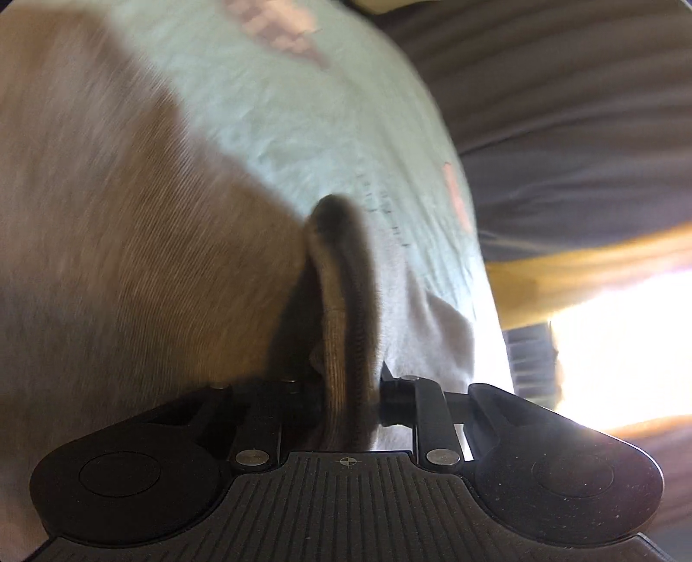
- What's the distance to point <440, 47> from the camera position?
A) 106 centimeters
B) 221 centimeters
C) 153 centimeters
- A)
- What's the camera's distance to point <168, 278>?
A) 25 centimeters
B) 5 centimeters
C) 2 centimeters
D) 12 centimeters
- D)
- What's the spatial distance between point <490, 266> and point <105, 422>?
A) 241 centimeters
B) 840 centimeters
C) 450 centimeters
D) 129 centimeters
- D)
